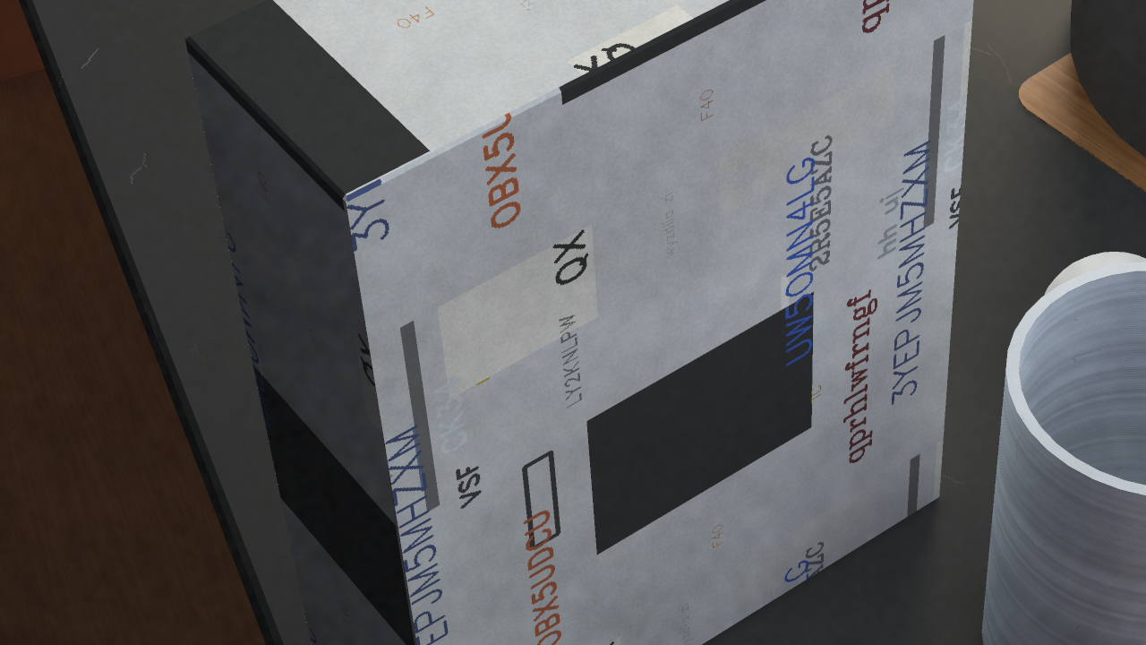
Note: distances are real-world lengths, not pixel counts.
Between the spot at (1134, 640) and the spot at (791, 98), the distance is 16.1 cm.
The range from the camera to the spot at (1134, 640) is 63.3 cm.
Comparing the spot at (735, 512) and the spot at (93, 178), the smaller distance from the camera belongs to the spot at (735, 512).
In camera coordinates, the spot at (685, 570) has a depth of 67.2 cm.
